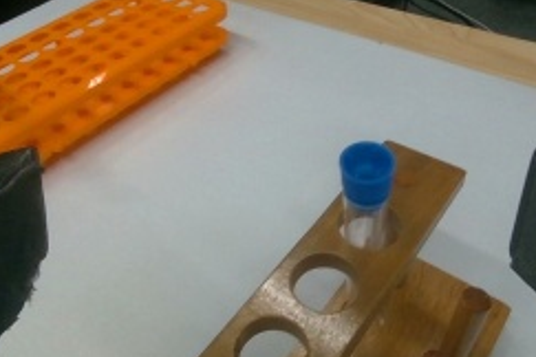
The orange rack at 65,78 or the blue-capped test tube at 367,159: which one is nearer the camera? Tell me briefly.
Closer: the blue-capped test tube
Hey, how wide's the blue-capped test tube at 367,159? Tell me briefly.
Approximately 1.4 cm.
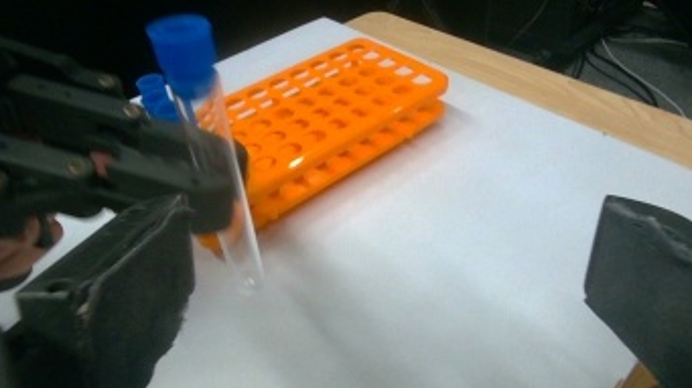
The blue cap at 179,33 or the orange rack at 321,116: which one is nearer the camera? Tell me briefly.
Closer: the blue cap
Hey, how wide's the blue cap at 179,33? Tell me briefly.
Approximately 1.5 cm.
